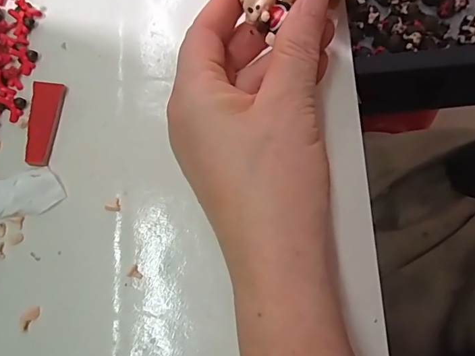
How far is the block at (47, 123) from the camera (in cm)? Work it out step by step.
Endpoints: (50, 82), (38, 167)
Real size ~ 4.9 cm
Apparent size = sqrt((50 - 38)**2 + (167 - 82)**2) = 86 px
Focal length ~ 420 px
Distance = focal length * real size / apparent size = 420 * 4.9 / 86 = 23.9 cm
